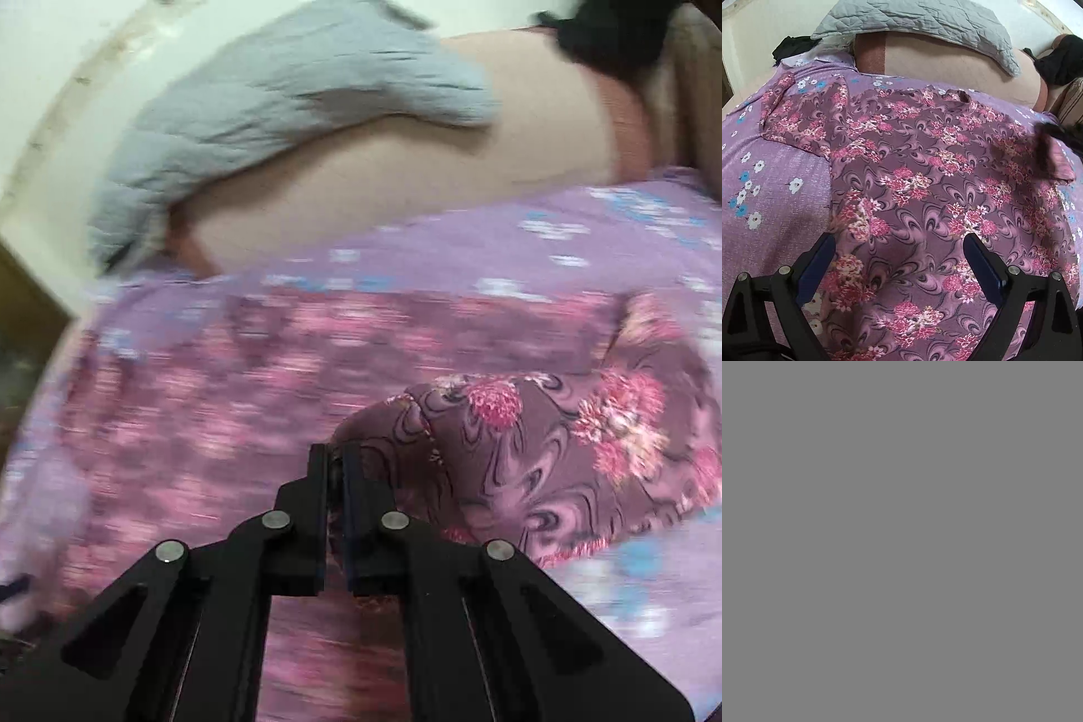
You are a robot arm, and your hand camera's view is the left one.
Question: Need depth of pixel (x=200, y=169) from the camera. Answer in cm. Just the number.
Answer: 34.3

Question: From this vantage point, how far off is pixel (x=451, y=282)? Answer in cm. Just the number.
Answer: 29.7

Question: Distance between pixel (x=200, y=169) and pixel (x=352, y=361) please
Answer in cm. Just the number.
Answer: 31.7

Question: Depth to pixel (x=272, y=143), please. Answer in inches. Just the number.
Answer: 12.8

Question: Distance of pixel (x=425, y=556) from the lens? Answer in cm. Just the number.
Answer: 6.6

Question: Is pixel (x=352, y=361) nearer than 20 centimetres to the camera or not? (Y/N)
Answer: N

